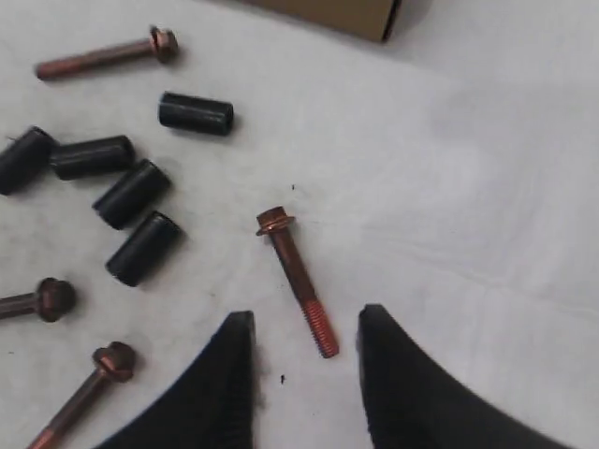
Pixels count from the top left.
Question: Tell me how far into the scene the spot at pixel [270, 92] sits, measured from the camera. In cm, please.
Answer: Approximately 21 cm

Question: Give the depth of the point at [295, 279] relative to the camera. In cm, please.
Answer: Approximately 19 cm

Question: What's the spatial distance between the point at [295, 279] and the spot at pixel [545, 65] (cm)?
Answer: Approximately 15 cm

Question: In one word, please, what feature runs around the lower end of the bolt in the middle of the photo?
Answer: Threads

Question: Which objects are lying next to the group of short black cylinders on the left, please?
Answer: Copper-coloured bolts

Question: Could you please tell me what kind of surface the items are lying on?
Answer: A pale, whitish surface

